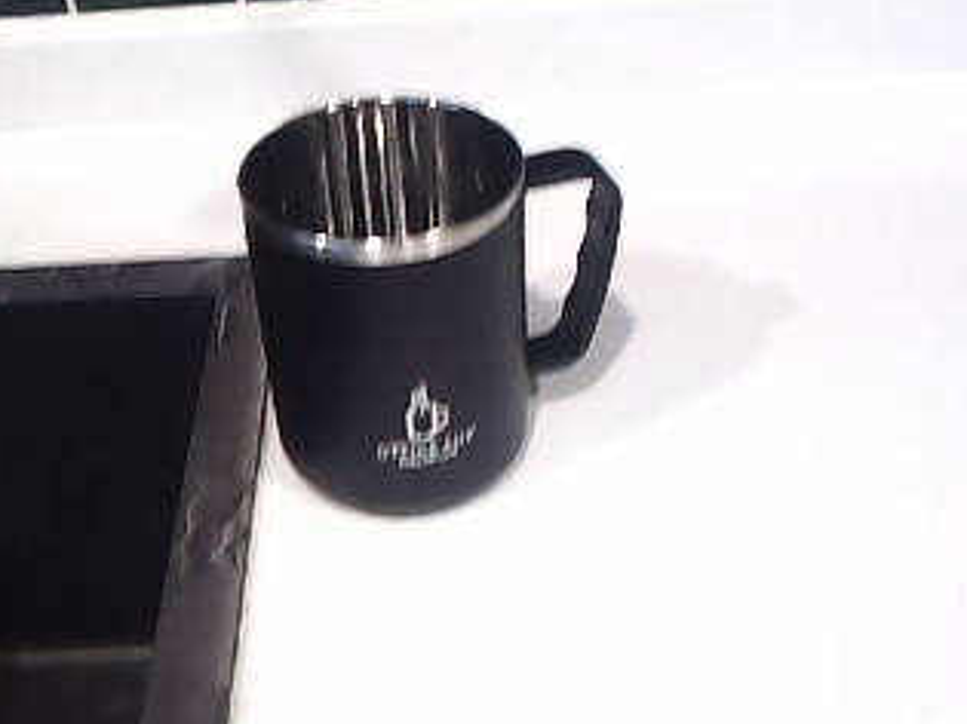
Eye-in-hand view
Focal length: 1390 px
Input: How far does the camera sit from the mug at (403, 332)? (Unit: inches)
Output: Roughly 15.5 inches.
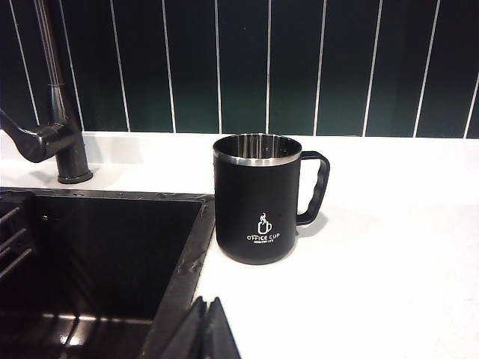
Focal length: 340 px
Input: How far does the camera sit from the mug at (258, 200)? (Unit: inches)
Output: Roughly 11.8 inches.
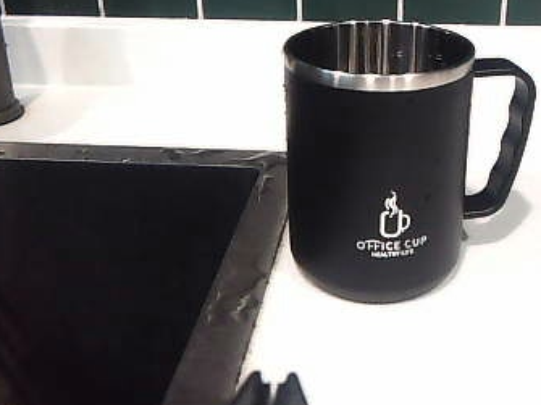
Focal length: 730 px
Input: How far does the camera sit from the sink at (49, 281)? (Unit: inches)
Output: Roughly 19.2 inches.
